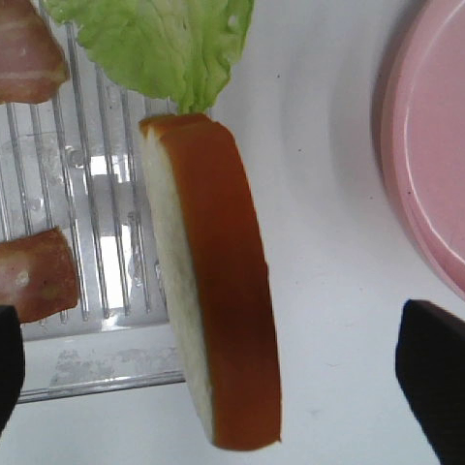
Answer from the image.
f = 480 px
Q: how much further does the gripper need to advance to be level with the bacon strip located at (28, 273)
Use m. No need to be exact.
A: Around 0.11 m
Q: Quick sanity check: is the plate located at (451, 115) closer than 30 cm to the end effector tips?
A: Yes
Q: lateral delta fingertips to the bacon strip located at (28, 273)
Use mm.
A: 90 mm to the left
